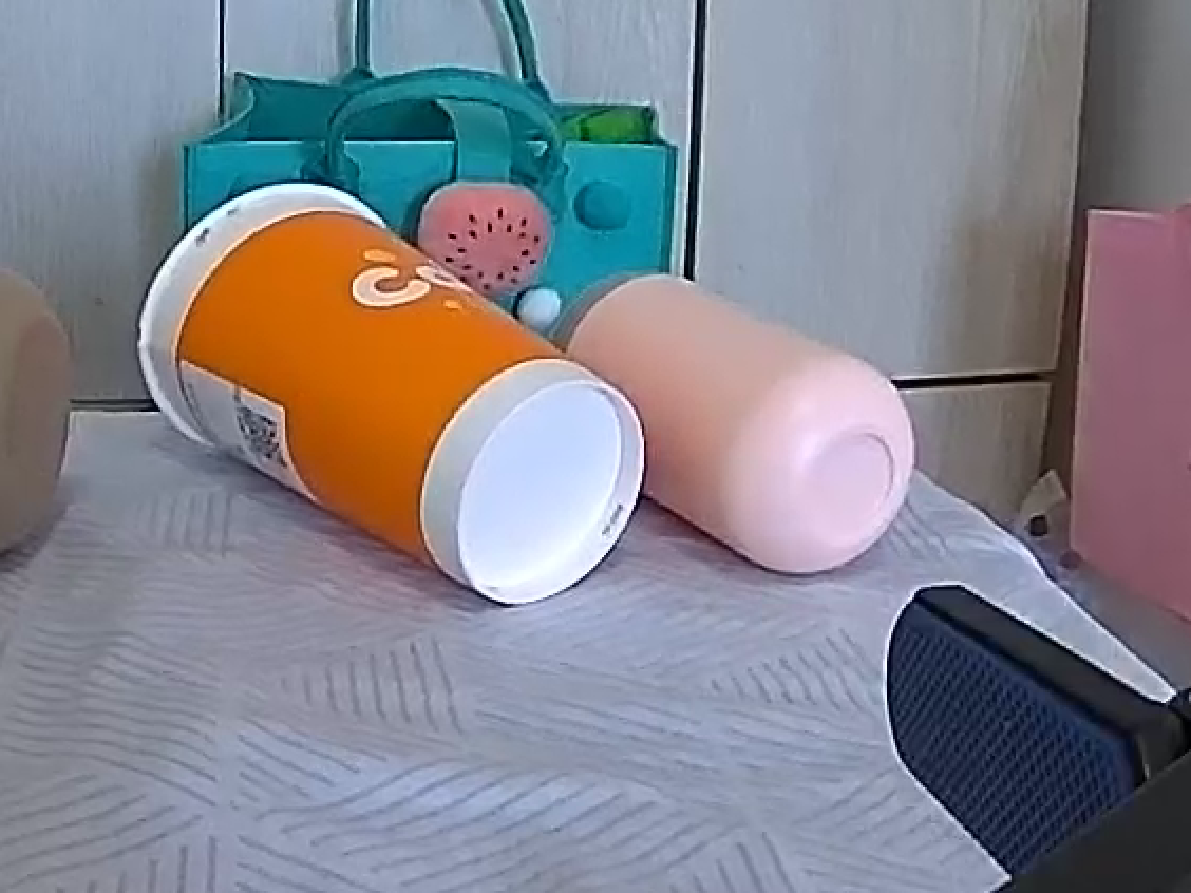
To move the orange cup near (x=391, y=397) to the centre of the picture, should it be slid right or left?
right
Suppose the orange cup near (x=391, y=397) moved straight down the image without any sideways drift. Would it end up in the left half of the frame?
yes
